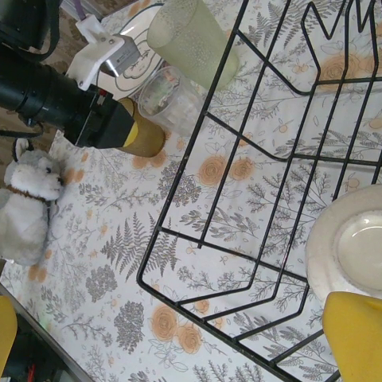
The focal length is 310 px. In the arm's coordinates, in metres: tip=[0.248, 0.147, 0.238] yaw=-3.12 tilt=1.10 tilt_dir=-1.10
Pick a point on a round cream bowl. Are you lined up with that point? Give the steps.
Round cream bowl: pixel (374, 246)
Going straight down, the gripper lands at: (352, 335)
Error right in the picture ~ 0.044 m
Error up in the picture ~ 0.041 m
Picture right, in the arm's axes = (cos(yaw), sin(yaw)) = (cos(-3.12), sin(-3.12)) = (-1.000, -0.022)
Picture up, in the arm's axes = (-sin(yaw), cos(yaw)) = (0.022, -1.000)
Move = error right * picture right + error up * picture up = 0.044 * (-1.000, -0.022) + 0.041 * (0.022, -1.000) = (-0.043, -0.042) m
New position = tip + move = (0.248, 0.147) + (-0.043, -0.042) = (0.205, 0.105) m
Length of the move = sqrt((-0.043)**2 + (-0.042)**2) = 0.060 m
Lined up (within 0.02 m)? 0.060 >= 0.02, so no
